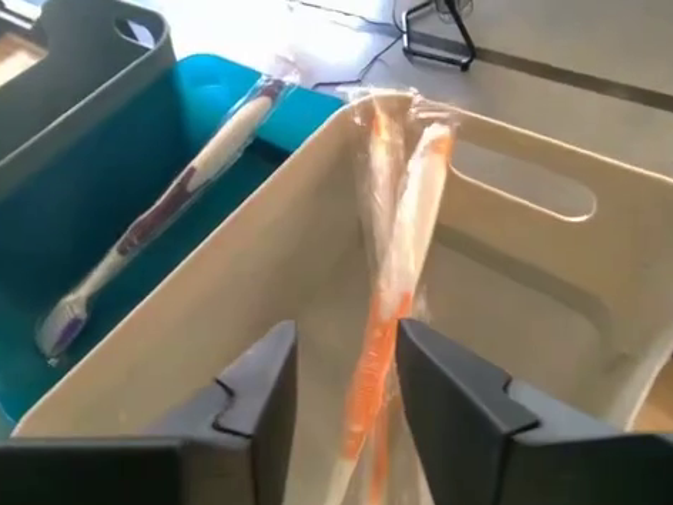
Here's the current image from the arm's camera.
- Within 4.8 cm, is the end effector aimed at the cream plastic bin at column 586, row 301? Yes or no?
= no
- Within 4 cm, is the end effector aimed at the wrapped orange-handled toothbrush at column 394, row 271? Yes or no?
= yes
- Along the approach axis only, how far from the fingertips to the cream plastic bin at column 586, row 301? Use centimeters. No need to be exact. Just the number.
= 7
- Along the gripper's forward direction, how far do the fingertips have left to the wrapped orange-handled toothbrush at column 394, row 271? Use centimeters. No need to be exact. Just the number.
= 5
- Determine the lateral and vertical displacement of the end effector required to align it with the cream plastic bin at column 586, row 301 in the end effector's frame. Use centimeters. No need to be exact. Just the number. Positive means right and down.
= (10, 3)
